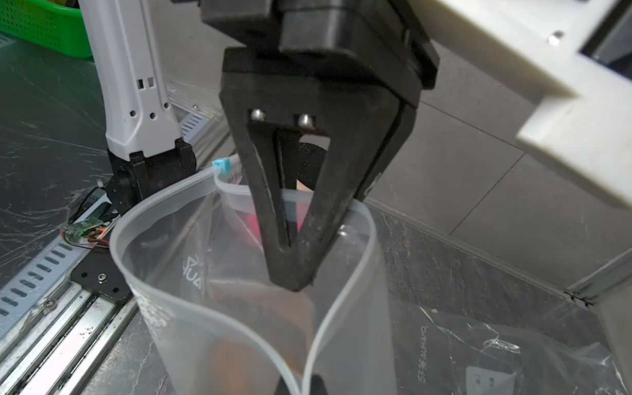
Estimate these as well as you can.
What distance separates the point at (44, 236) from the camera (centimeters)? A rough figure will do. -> Its depth is about 41cm.
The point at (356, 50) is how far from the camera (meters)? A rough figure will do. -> I'd estimate 0.09m.
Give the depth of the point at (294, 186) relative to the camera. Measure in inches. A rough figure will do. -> It's about 6in away.
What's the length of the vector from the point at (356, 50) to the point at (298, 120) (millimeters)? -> Close to 38mm.
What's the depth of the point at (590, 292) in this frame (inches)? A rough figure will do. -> Maybe 28in.
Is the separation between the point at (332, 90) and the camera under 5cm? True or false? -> False
